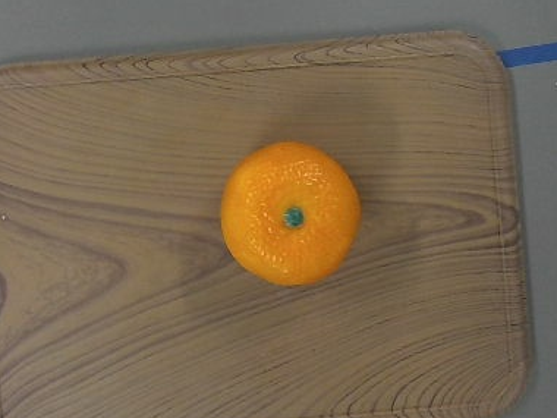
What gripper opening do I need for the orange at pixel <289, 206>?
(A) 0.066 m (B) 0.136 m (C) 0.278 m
(A)

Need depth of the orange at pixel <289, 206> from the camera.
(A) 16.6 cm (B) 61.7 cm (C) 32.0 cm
(C)

